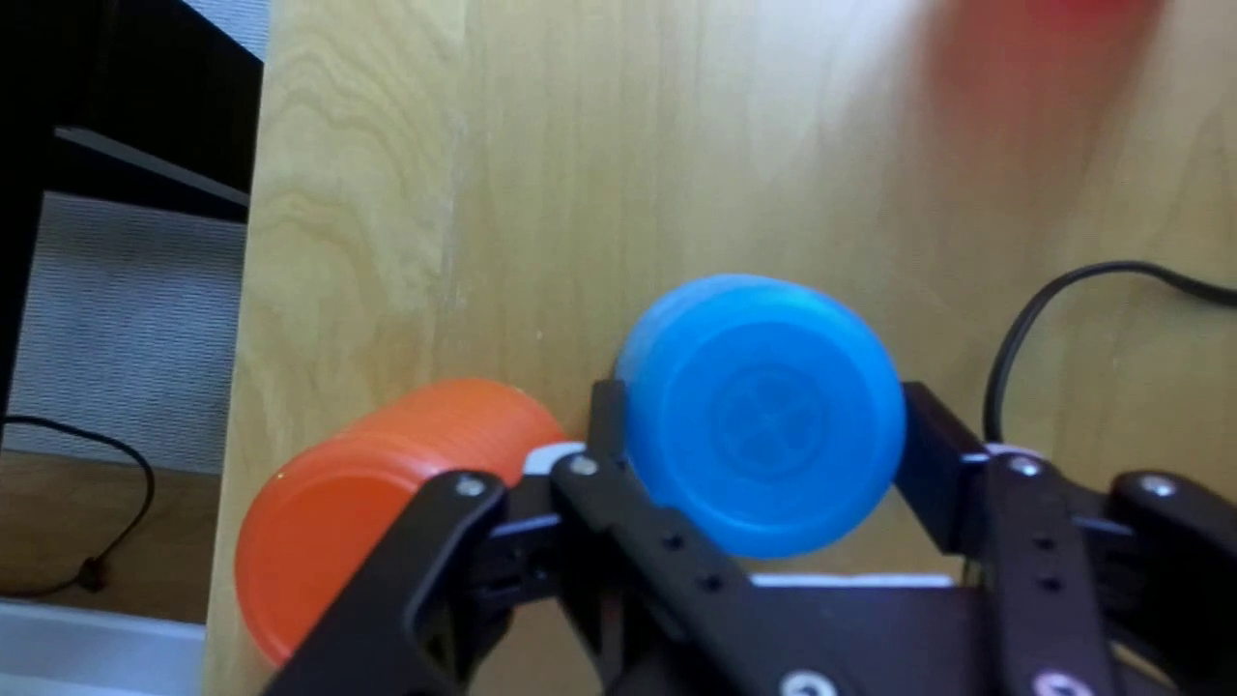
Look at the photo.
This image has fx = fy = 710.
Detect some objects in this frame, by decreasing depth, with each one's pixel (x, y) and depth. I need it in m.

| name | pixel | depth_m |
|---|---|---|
| black cable | [91, 575] | 1.043 |
| black cable | [996, 382] | 0.217 |
| orange plastic cup | [314, 523] | 0.146 |

